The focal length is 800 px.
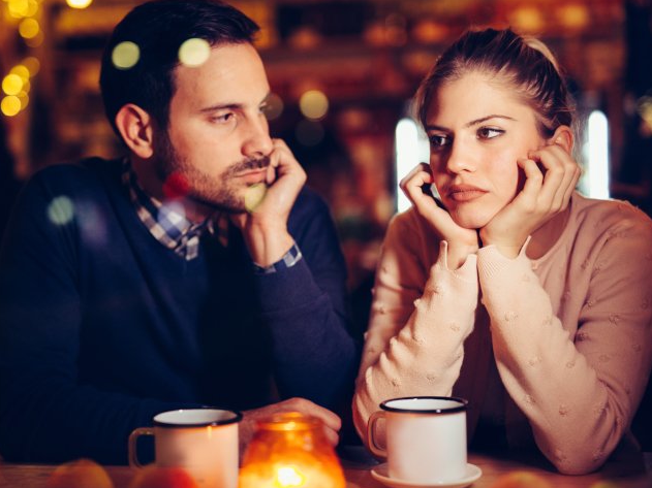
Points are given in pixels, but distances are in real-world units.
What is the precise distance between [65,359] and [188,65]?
659 mm

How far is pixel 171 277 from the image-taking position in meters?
1.64

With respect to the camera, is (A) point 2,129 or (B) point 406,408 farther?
(A) point 2,129

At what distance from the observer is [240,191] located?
1626mm

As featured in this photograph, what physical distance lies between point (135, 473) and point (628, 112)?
2622 mm

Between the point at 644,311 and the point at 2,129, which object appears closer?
the point at 644,311

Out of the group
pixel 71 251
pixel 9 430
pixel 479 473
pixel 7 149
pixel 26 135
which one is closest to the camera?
pixel 479 473

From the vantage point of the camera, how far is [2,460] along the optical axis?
131 cm

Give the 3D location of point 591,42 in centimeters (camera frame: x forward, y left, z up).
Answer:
(538, -176, 134)

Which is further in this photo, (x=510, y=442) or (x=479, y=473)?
(x=510, y=442)

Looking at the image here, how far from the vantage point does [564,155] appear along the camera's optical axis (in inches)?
54.3

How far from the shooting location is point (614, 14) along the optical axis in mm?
5317

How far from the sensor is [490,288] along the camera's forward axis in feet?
4.16

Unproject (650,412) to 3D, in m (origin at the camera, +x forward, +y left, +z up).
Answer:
(2.03, -0.81, -0.42)

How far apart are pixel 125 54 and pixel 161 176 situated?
0.28 m

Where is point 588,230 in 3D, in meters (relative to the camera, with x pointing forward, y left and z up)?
(1.44, -0.47, 0.02)

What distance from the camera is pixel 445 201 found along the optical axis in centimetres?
143

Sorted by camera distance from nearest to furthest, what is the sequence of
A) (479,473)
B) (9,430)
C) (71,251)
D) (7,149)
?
(479,473) → (9,430) → (71,251) → (7,149)

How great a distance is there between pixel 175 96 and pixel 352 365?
2.23 feet

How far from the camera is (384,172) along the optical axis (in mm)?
5686

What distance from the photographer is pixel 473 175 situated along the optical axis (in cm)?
138

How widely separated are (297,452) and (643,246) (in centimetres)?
75

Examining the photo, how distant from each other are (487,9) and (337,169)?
4.79 ft
